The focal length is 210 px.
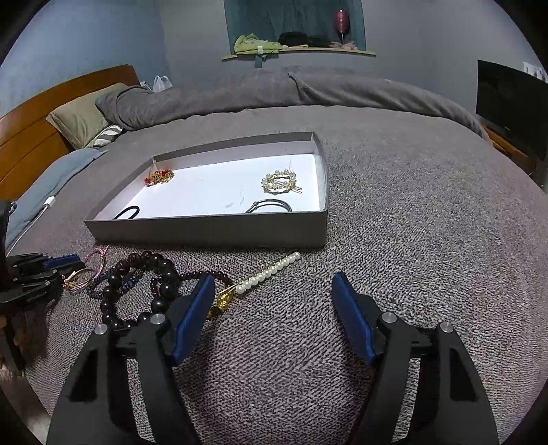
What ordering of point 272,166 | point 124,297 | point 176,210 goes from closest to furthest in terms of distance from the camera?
point 124,297 < point 176,210 < point 272,166

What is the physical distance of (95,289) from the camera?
15.1 centimetres

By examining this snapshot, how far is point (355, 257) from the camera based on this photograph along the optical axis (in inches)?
5.75

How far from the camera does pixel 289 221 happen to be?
149 mm

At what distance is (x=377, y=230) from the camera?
6.46 inches

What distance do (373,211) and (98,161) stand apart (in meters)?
0.896

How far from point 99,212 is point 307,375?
0.310m

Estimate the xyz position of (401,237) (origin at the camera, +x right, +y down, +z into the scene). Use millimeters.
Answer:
(109, 11, 153)

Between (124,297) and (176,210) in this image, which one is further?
(176,210)

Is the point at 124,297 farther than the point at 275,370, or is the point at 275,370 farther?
the point at 124,297

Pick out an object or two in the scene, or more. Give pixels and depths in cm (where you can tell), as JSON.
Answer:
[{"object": "black hair tie", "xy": [128, 212]}, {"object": "pearl hairpin", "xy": [267, 272], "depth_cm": 14.6}, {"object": "box", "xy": [206, 233], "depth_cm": 16.8}, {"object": "dark bead bracelet", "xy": [144, 291]}]

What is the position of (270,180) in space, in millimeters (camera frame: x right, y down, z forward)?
(-2, -52, 251)

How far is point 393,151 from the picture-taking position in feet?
0.965

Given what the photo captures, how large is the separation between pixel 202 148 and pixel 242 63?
7.029ft

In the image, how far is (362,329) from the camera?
6.8cm

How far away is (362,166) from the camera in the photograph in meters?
0.260

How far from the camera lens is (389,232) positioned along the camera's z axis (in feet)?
0.526

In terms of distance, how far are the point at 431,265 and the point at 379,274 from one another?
0.048m
